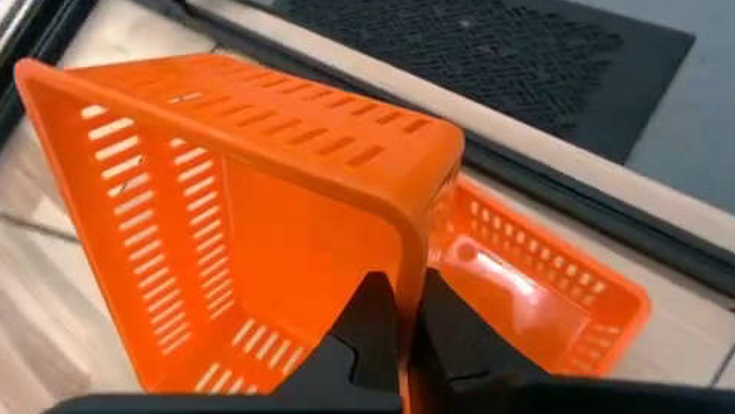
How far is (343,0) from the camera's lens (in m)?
0.774

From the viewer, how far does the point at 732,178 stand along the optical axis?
1058mm

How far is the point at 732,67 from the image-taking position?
111.8cm

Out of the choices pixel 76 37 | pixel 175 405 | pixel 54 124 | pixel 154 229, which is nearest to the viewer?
pixel 175 405

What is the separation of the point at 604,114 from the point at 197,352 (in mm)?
560

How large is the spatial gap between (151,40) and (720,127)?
1.144 metres

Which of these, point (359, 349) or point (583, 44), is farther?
point (583, 44)

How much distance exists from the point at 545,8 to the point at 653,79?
0.547ft

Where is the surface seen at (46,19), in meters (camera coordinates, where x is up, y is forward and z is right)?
(0.225, 0.563, -0.384)

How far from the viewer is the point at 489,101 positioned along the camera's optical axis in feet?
2.145

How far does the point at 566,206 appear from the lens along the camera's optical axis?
1.002 feet

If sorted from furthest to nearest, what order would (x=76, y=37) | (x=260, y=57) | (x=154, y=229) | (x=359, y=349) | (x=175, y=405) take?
(x=76, y=37), (x=260, y=57), (x=154, y=229), (x=359, y=349), (x=175, y=405)

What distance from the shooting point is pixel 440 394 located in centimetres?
6.9

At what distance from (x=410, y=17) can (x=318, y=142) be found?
2.242ft

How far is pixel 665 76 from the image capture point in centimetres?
59.4

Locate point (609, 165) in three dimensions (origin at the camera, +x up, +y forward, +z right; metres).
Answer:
(0.027, 0.326, 0.155)

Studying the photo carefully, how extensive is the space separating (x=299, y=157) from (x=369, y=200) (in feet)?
0.057

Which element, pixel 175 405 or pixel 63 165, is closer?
pixel 175 405

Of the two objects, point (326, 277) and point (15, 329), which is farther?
point (15, 329)

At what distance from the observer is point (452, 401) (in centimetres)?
6.4

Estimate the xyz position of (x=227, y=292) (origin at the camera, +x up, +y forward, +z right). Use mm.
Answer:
(-37, 211, -61)

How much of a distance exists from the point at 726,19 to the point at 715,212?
1128mm

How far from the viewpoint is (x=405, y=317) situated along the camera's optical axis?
0.289 ft
